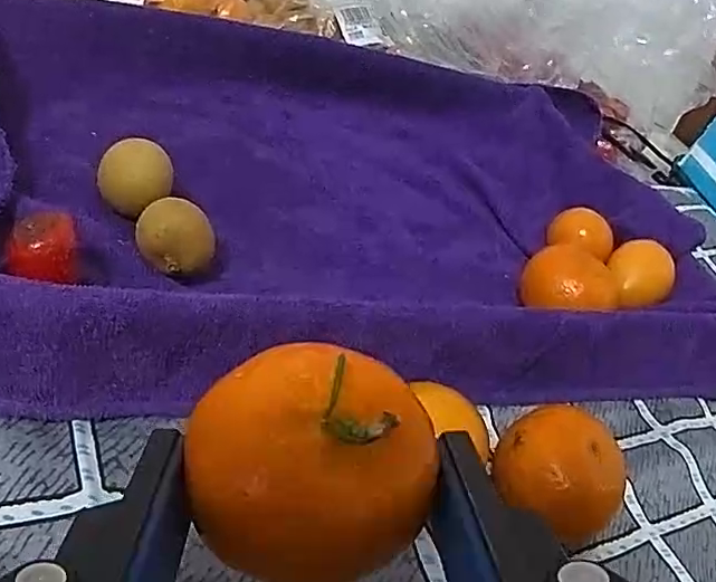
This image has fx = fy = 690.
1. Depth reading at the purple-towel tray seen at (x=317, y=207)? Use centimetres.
27.6
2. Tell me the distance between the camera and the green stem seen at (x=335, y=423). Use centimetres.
9.9
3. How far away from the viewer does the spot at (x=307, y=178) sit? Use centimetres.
29.1
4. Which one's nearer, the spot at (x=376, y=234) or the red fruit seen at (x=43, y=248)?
red fruit seen at (x=43, y=248)
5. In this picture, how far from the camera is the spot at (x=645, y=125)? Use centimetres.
54.0
